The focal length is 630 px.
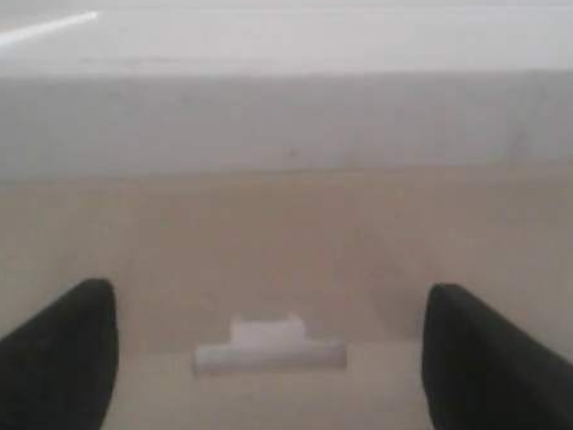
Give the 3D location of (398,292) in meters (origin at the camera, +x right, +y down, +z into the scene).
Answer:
(0.025, 0.017, 0.139)

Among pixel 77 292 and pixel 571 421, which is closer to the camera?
pixel 571 421

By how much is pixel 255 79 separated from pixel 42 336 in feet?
0.163

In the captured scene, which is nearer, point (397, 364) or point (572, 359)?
point (572, 359)

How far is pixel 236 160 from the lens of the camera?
10.2 cm

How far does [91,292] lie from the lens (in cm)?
11.0

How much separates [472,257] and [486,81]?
45 mm

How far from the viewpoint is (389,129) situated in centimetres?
10.4

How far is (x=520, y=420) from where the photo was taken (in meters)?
0.091

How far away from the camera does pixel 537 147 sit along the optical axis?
0.361 ft

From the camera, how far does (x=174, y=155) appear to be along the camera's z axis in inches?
3.96

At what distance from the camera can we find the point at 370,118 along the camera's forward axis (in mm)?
103

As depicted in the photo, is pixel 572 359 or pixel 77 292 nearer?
pixel 572 359

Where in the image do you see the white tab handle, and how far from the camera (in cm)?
(271, 348), 14.2 cm

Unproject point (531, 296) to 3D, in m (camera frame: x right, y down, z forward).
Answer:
(0.054, 0.018, 0.142)

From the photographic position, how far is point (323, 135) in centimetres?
10.3
